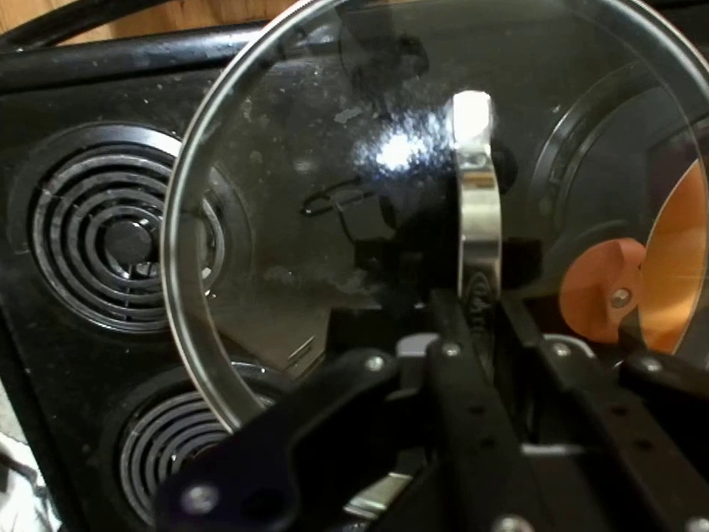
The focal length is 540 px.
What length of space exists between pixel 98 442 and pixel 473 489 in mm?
524

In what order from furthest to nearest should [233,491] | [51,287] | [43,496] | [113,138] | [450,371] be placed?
[43,496] > [51,287] > [113,138] > [450,371] > [233,491]

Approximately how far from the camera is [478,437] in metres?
0.089

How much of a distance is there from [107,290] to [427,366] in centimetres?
39.0

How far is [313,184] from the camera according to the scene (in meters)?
0.219

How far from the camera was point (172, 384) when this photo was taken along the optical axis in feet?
1.611

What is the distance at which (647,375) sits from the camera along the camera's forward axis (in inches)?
4.48

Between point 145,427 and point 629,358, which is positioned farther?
point 145,427

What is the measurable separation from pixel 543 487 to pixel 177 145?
0.390 metres

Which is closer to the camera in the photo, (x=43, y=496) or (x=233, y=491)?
(x=233, y=491)

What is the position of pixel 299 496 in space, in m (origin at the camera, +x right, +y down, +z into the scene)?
(-0.009, 0.037, 0.087)

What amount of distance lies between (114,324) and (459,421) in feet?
1.414

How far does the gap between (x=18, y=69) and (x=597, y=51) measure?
0.381 metres

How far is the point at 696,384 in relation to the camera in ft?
0.360

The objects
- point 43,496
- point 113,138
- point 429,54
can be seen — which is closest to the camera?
point 429,54

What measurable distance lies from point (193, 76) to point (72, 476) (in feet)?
1.289

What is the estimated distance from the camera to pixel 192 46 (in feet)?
1.285

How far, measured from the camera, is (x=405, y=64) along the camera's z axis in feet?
0.665

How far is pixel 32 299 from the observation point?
0.455 m

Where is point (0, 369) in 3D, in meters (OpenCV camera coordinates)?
(-0.298, 0.088, 0.469)

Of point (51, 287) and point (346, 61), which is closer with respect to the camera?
point (346, 61)

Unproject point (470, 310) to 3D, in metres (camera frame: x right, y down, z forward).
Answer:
(0.035, 0.014, 0.163)

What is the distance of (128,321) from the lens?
46.4 centimetres
